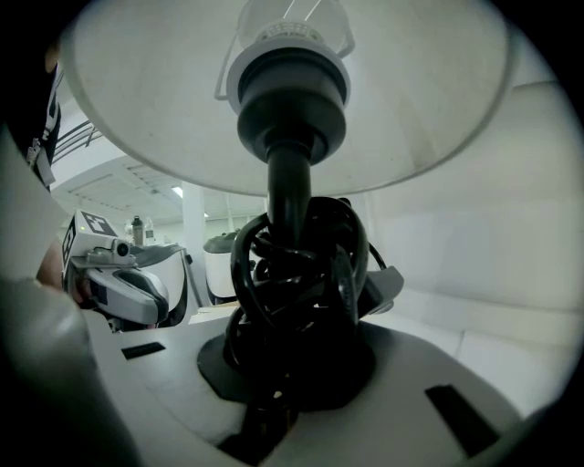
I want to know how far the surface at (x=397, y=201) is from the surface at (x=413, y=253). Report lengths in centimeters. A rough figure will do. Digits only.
15
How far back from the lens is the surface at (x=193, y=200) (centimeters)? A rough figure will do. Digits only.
138
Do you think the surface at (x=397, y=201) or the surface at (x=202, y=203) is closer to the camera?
surface at (x=397, y=201)
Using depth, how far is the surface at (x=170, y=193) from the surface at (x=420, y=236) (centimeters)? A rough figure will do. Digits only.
406
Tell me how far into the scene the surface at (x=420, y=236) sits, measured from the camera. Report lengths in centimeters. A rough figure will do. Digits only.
27
